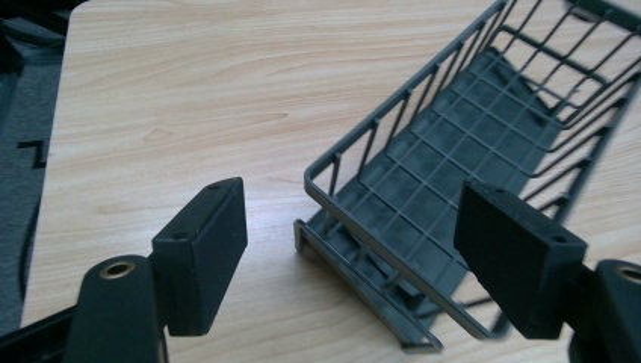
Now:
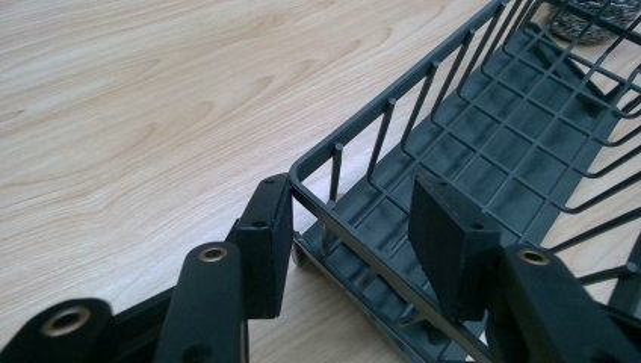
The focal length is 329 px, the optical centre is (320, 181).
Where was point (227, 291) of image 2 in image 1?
on the gripper
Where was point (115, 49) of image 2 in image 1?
[357, 77]
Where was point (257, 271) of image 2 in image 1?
on the gripper
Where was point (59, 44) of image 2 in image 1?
[312, 60]
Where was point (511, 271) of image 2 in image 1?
on the gripper
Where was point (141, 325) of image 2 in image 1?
on the gripper
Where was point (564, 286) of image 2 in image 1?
on the gripper
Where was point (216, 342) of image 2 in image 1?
on the gripper
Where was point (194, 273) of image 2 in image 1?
on the gripper
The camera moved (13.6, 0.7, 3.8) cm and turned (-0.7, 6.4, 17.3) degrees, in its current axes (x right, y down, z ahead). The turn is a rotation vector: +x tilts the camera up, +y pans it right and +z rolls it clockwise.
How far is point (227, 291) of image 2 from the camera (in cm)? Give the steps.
In image 1: it moves with the camera, so can't triangulate
Estimated depth ≈ 5.7 cm
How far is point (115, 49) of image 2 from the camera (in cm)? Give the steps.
In image 1: (357, 77)
Lens distortion: small
With the camera's turn undone = (357, 77) rotated by (0.7, -6.4, -17.3) degrees = (287, 72)
Disparity in x = 287 - 115 = 172 px
Pixels from centre = 287 - 320 = -33 px
Depth = (focal length · move right - pixels from centre · move ahead) / disparity = (329 · 13.6 - (-33) · 3.8) / 172 = (4474.4 - (-125.4)) / 172 = 4599.8 / 172 = 26.7 cm
